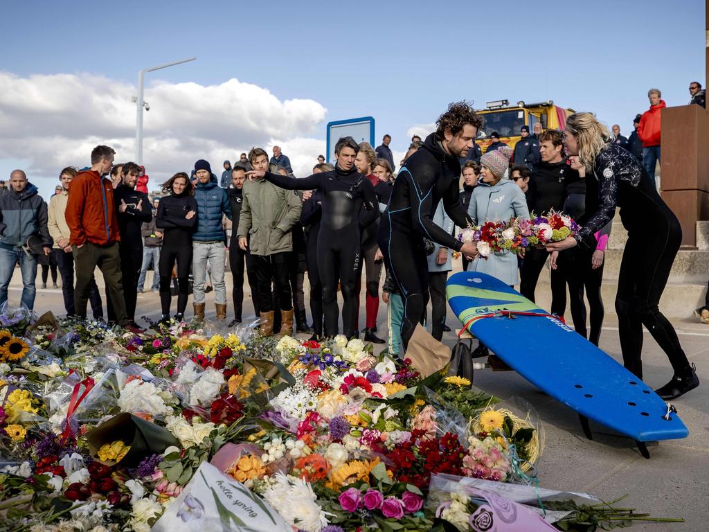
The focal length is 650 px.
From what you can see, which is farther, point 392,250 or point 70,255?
point 70,255

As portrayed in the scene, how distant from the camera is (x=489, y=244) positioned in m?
4.94

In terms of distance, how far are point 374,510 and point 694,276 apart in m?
9.31

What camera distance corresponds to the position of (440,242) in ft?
15.6

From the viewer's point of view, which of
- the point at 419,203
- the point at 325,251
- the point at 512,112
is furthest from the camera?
the point at 512,112

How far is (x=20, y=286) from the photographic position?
1691 cm

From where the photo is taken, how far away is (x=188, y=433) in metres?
3.06

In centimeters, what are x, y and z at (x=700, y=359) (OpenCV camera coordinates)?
(343, 92, 640)

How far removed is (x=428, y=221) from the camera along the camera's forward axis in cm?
482

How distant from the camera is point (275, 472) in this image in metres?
2.80

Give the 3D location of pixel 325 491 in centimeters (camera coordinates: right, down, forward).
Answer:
(-13, 96, 275)

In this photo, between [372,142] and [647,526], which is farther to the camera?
[372,142]

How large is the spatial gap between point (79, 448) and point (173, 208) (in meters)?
5.75

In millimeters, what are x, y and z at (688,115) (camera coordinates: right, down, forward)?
(5700, -2569, 11008)

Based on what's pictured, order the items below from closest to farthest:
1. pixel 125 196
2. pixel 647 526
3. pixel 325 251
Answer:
pixel 647 526 < pixel 325 251 < pixel 125 196

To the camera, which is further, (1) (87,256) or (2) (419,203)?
(1) (87,256)

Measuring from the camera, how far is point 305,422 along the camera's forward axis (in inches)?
123

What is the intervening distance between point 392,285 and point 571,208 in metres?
1.98

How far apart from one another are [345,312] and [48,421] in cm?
374

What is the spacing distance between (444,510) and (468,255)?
2.66 m

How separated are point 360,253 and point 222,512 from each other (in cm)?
476

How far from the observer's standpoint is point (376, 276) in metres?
8.22

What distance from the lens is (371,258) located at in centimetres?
815
